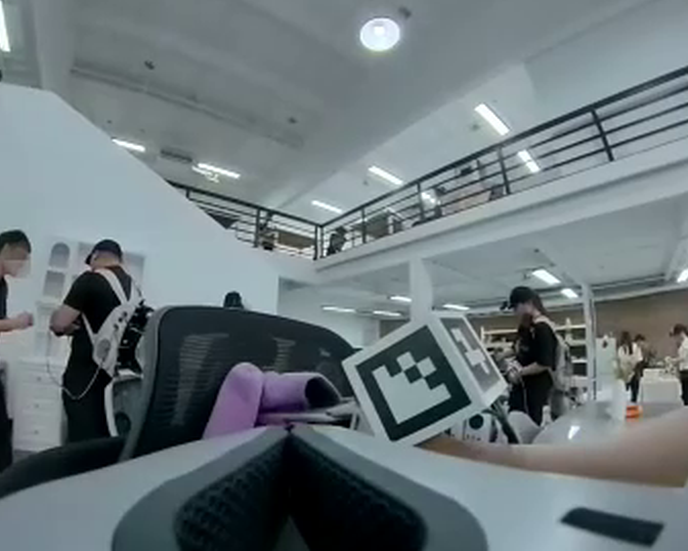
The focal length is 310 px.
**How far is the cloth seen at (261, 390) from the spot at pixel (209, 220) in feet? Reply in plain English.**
Around 11 feet, point to point.

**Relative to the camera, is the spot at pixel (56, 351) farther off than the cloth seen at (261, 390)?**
yes

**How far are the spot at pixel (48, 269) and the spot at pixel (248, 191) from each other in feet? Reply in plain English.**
Straight line: 22 feet.

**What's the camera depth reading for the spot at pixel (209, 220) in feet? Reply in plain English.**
That's 11 feet.

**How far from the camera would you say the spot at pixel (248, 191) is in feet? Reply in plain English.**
About 27 feet.

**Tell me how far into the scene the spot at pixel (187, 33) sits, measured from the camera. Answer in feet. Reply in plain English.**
Approximately 13 feet.

